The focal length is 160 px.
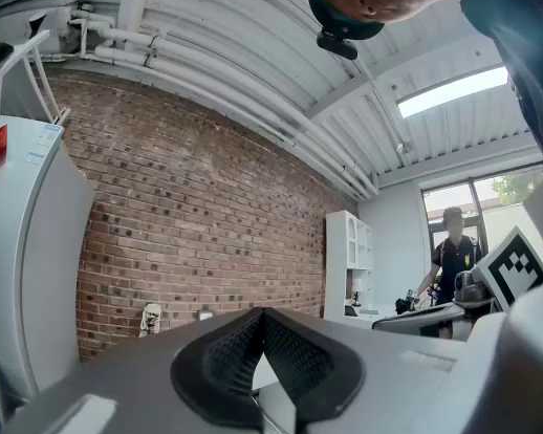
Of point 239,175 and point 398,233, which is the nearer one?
point 239,175

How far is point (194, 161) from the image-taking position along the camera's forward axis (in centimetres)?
106.0

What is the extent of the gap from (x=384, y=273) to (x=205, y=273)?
8.281ft

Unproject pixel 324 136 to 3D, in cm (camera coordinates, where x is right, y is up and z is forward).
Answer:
(52.8, 80.3, 149.4)

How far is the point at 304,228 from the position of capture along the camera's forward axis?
168.2cm

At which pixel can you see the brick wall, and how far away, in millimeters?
[197, 232], 982 millimeters

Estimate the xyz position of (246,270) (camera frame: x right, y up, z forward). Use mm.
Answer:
(-186, -410, 1152)

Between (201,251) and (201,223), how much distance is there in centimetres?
18.4

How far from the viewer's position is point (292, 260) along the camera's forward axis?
1.48 metres

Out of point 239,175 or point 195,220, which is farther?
point 239,175

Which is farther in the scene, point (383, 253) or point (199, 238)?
point (383, 253)

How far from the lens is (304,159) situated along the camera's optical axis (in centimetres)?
190.6

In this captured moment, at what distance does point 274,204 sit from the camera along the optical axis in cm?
146.3

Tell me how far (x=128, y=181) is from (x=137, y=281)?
0.60m

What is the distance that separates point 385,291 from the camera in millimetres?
2006

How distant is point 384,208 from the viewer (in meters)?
2.40

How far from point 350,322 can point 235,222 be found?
148.8 centimetres

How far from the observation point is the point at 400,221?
84.82 inches
